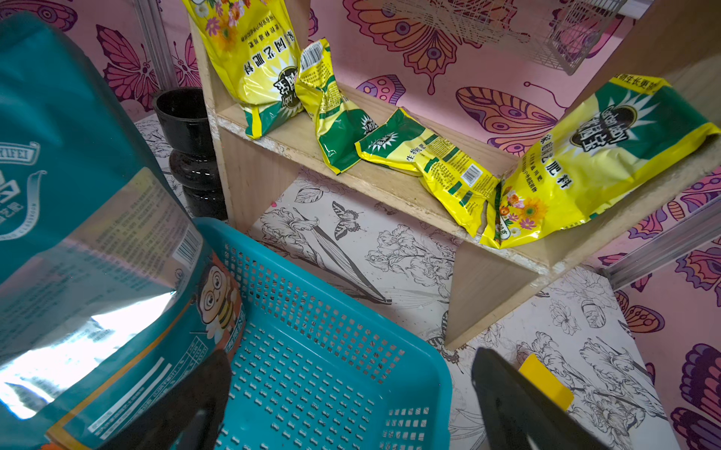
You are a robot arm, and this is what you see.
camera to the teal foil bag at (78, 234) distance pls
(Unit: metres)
around 0.159 m
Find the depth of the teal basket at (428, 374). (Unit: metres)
around 0.273 m
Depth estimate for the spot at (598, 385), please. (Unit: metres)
around 0.406 m
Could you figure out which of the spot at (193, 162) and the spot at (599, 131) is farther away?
the spot at (193, 162)
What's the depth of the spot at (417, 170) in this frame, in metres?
around 0.258 m
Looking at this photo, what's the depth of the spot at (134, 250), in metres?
around 0.185 m
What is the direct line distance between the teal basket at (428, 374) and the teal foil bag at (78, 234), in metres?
around 0.315 m
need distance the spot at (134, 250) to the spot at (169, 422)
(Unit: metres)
around 0.165 m
